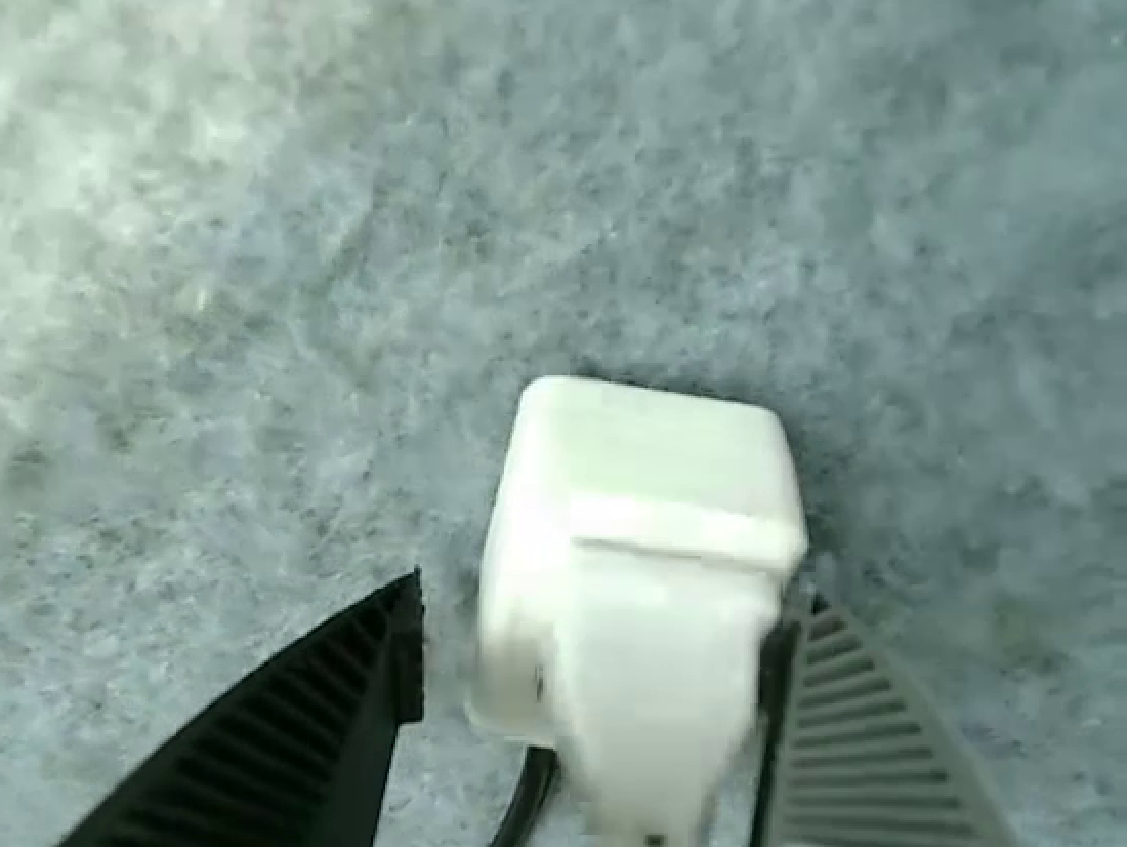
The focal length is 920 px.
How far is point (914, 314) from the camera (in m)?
0.101
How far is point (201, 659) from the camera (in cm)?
13.5
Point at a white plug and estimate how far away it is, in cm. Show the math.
Position in the image: (646, 544)
Edges: (479, 638), (754, 704)
Span in pixels = √((754 - 479)² + (704 - 638)²) = 283 px
Real span ≈ 3.1 cm
Depth = focal length · real span / span in pixels = 920 · 3.1 / 283 = 10.1 cm
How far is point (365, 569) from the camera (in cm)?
12.4
